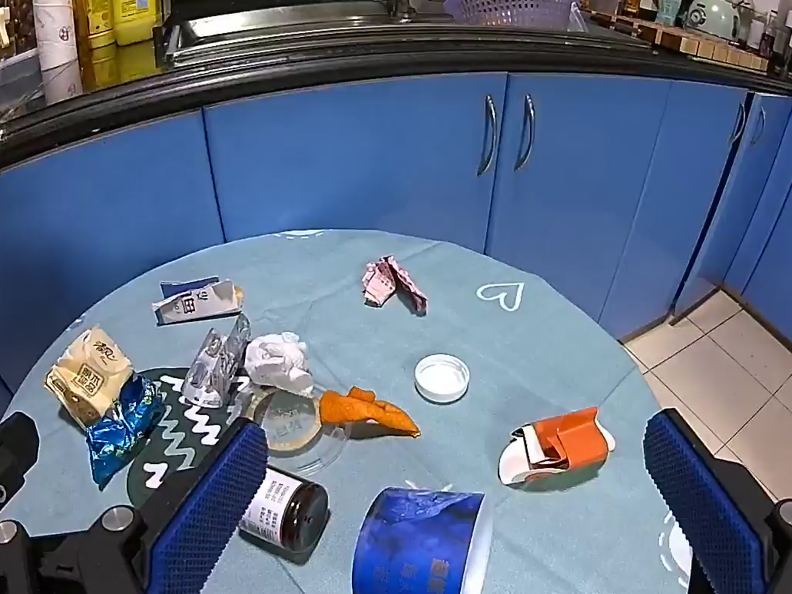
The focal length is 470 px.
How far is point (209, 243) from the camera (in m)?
0.485
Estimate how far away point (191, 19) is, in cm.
70.2
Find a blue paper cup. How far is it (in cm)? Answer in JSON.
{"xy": [423, 542], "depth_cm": 18.3}
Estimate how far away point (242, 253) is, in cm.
46.9
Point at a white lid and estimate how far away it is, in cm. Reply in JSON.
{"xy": [440, 376], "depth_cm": 35.0}
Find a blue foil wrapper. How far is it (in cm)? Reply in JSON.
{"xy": [137, 407], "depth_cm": 27.4}
